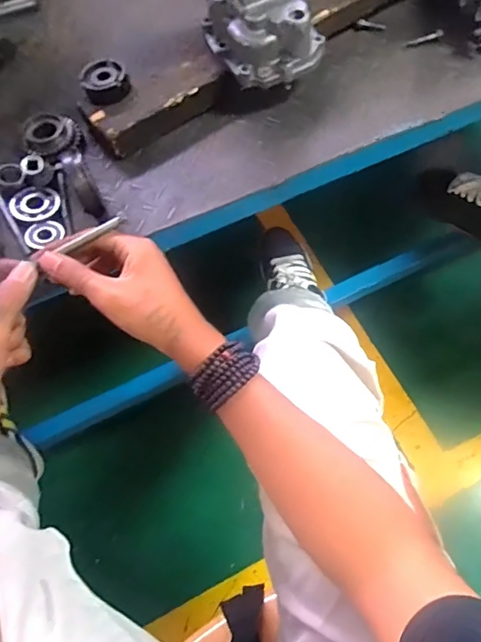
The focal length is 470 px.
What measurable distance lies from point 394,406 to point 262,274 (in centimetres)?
47.1

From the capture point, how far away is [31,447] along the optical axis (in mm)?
936

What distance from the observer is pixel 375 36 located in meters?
0.713

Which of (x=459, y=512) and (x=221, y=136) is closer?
(x=221, y=136)

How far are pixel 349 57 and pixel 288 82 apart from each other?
14.4 centimetres

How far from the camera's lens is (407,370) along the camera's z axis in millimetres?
1197

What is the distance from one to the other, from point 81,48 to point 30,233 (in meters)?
0.413

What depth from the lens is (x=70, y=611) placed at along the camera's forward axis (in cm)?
44.7

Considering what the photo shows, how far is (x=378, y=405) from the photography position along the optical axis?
479 millimetres

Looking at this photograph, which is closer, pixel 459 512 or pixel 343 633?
pixel 343 633

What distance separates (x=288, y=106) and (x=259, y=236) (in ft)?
1.136

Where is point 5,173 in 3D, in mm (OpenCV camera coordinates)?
(-274, -174, 611)

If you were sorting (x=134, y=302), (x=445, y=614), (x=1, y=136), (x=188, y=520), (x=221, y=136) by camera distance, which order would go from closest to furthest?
(x=445, y=614), (x=134, y=302), (x=221, y=136), (x=1, y=136), (x=188, y=520)

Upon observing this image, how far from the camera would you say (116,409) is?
980 mm

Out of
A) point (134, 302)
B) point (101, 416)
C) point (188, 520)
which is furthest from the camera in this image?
point (188, 520)

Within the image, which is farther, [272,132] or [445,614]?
[272,132]

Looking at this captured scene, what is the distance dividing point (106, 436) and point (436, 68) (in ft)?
3.222

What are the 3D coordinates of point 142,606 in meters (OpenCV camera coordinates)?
(-0.206, 0.621, 1.045)

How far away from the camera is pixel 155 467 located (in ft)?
3.729

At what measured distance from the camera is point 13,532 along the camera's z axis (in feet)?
1.487

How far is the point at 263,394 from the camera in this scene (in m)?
0.388

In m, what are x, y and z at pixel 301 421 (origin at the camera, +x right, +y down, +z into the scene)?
(0.052, 0.084, 0.386)

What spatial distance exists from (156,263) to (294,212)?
78.7 centimetres
